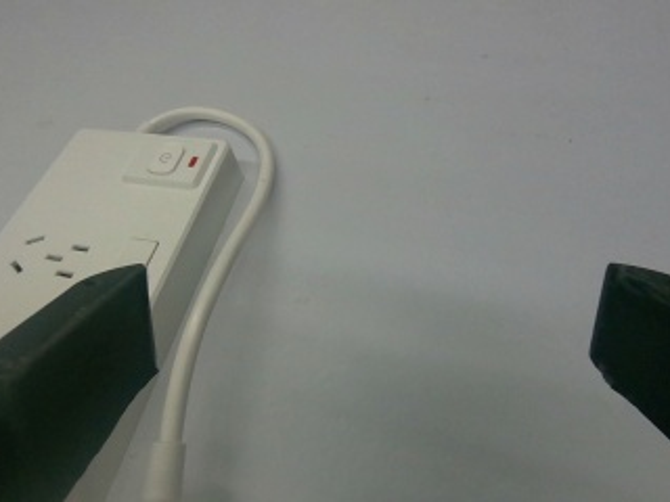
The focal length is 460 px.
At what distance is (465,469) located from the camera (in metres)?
0.152

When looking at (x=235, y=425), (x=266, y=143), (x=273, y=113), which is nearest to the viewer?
(x=235, y=425)

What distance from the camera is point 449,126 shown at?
0.244 meters

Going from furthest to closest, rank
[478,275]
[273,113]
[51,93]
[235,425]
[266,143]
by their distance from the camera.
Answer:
[51,93]
[273,113]
[266,143]
[478,275]
[235,425]

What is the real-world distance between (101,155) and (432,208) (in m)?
0.162

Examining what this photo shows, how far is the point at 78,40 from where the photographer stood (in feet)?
1.087

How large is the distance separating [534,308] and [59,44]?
1.199ft

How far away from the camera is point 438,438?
158 millimetres

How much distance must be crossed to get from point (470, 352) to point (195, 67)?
0.246 m

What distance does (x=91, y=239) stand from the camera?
0.625 ft

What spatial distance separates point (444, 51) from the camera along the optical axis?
28.2 centimetres

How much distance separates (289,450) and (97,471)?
0.065m

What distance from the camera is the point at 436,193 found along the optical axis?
0.720 feet

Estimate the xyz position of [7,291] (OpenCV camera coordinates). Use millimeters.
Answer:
(-131, 16, 179)

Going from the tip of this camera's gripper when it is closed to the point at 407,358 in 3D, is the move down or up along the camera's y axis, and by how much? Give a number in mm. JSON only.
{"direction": "down", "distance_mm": 35}

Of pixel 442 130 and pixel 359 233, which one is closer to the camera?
pixel 359 233

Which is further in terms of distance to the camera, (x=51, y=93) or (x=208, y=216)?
(x=51, y=93)

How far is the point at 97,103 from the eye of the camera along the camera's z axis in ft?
0.934

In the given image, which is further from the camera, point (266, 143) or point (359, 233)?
point (266, 143)

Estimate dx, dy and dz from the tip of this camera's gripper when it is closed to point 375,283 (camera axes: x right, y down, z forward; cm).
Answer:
(1.0, 0.7, 8.3)

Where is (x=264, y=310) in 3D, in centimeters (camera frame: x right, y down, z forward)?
(-3.0, 2.5, 19.3)

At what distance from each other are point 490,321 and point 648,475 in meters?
0.068

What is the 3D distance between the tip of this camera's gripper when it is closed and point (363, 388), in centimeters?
7.4

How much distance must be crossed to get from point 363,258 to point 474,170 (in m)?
0.075

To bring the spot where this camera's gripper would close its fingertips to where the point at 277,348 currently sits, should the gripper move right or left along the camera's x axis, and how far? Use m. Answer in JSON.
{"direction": "left", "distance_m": 0.030}

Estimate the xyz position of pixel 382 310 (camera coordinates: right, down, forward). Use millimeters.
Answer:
(19, 25, 188)

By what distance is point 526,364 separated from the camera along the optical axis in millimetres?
170
